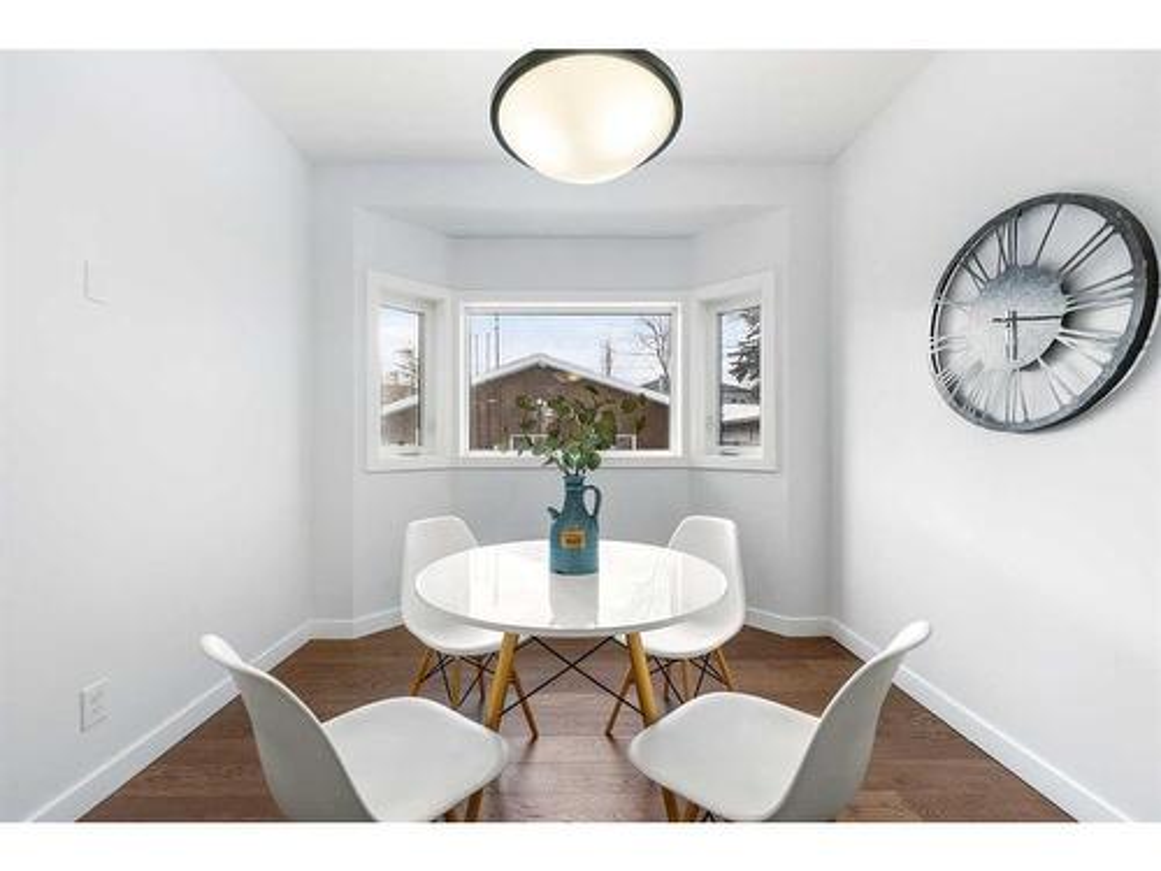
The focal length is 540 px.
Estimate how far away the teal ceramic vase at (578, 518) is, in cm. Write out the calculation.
Endpoints: (574, 474), (574, 575)
Real span ≈ 31.1 cm
Span in pixels = 575 - 474 = 101 px
Depth = focal length × real span / span in pixels = 540 × 31.1 / 101 = 166.3 cm
